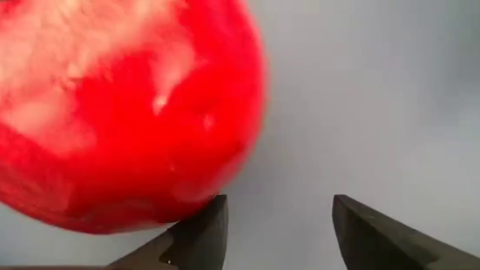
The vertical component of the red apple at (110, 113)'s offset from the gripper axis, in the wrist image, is 1.7 inches up.
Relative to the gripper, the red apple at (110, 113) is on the left.
